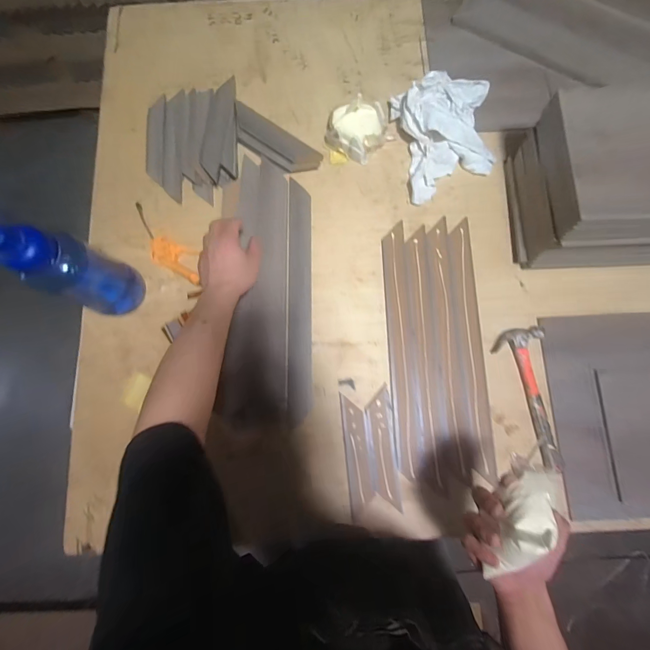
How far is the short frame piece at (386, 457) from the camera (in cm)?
61.4
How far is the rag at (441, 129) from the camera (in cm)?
69.9
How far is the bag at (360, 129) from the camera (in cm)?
70.6
